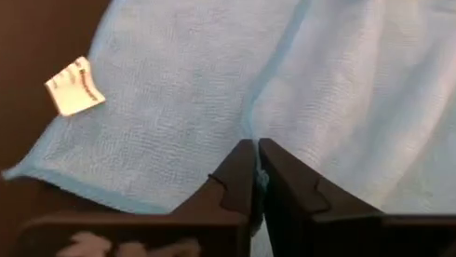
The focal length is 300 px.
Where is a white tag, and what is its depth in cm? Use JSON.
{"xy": [75, 87], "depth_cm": 13.9}
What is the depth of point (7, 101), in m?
0.14
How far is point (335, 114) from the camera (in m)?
0.15
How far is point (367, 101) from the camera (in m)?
0.16
